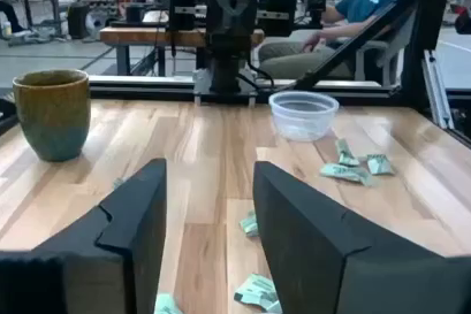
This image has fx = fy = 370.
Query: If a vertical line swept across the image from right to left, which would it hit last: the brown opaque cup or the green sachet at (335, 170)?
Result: the brown opaque cup
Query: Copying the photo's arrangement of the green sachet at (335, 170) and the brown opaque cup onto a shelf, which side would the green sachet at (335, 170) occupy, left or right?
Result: right
